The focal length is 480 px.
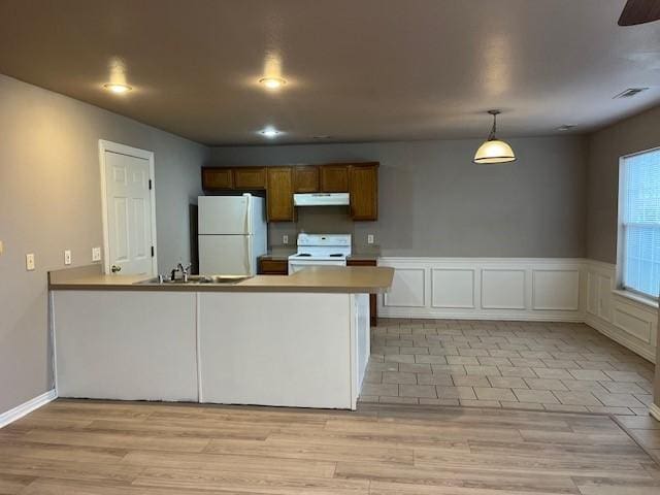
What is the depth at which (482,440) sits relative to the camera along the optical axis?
2951 millimetres

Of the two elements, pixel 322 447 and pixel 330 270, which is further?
pixel 330 270

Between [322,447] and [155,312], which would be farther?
[155,312]

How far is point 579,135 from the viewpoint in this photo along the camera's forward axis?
19.5ft

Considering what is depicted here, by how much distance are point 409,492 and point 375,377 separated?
1.68 metres

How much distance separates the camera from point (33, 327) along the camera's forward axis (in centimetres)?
347

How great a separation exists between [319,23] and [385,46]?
495mm

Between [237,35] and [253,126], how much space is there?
260 cm

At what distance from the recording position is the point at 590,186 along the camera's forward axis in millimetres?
5922

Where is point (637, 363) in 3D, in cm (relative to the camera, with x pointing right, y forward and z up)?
(285, 443, -108)

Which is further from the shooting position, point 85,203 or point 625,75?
point 85,203

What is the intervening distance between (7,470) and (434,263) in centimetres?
496

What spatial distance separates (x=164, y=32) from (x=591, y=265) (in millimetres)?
5417

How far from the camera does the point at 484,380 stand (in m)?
4.02

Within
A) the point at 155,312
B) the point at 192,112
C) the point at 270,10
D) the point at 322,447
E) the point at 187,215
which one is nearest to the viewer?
the point at 270,10

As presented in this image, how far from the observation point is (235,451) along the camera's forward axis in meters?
2.86

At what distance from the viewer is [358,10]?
2.20 metres

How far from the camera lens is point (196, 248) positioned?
6090mm

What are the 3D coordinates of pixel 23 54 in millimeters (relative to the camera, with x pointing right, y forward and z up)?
(-1770, 2758, 1115)

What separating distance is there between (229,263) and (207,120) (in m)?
1.86

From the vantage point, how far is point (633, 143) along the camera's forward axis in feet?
15.7

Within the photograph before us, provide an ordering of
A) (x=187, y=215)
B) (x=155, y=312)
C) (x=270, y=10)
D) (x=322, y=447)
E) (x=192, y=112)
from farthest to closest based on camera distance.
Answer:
(x=187, y=215) > (x=192, y=112) > (x=155, y=312) > (x=322, y=447) > (x=270, y=10)

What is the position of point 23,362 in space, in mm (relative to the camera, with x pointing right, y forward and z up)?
(-2165, 3373, -811)
